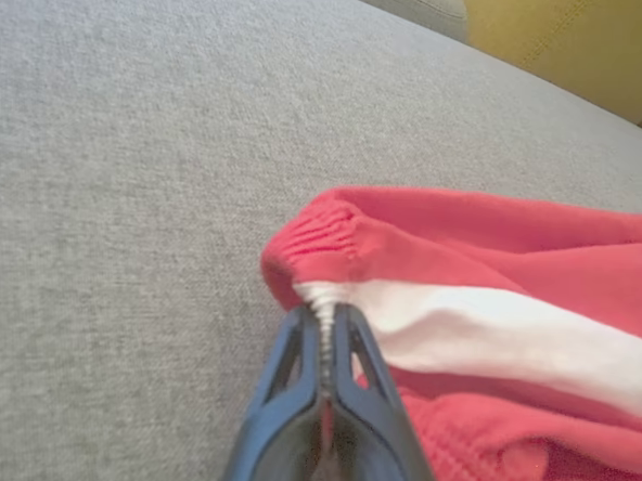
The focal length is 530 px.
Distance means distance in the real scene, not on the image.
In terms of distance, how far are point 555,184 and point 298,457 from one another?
9.94 inches

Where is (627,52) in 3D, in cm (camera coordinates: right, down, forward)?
(37.5, -23.0, 65.3)

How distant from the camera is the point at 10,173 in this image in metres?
0.122

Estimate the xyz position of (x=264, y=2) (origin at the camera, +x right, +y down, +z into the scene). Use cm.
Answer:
(-2.6, -10.8, 24.8)

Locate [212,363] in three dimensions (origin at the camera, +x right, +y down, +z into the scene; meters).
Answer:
(-0.024, 0.028, 0.118)

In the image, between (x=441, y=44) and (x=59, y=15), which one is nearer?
(x=59, y=15)

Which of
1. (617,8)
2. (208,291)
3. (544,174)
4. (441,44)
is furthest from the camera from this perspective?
(617,8)

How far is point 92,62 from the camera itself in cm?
16.0

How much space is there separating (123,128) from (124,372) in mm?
73

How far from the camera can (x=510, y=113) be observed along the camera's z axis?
320mm

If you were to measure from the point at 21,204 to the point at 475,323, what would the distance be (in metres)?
0.104

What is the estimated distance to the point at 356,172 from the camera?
0.192 metres

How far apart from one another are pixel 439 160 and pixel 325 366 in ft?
0.523

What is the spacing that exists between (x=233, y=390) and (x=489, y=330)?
0.058 m

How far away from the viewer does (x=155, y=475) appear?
0.098 meters

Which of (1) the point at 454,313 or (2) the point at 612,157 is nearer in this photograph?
(1) the point at 454,313

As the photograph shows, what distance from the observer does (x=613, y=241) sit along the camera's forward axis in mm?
180

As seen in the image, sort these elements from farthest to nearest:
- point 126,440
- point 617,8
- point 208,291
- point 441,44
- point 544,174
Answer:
point 617,8, point 441,44, point 544,174, point 208,291, point 126,440

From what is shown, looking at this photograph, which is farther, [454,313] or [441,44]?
[441,44]

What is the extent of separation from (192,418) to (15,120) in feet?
0.283

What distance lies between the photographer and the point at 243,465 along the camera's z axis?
6.8cm

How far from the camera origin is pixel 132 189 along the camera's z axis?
13.7 cm

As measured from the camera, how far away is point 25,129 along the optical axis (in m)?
0.132
